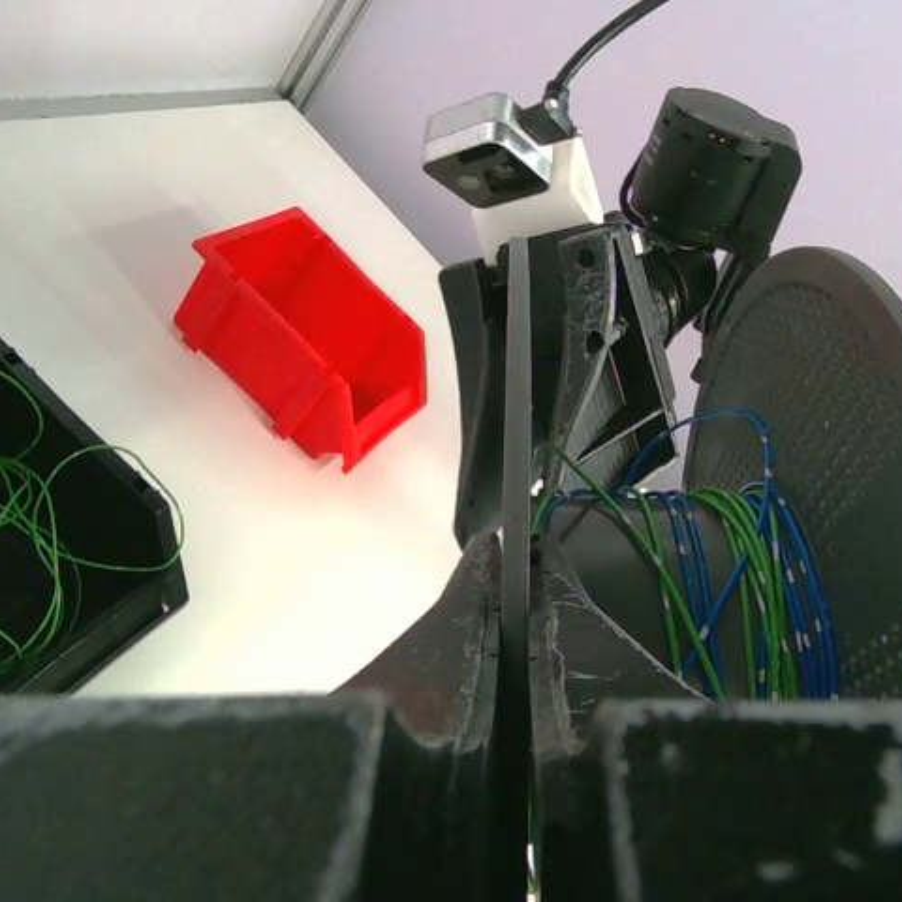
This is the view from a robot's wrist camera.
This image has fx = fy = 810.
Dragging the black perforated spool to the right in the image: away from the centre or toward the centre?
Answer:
Away from the centre
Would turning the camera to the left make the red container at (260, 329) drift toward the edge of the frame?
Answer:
No
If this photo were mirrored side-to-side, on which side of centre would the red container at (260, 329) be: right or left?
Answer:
Right
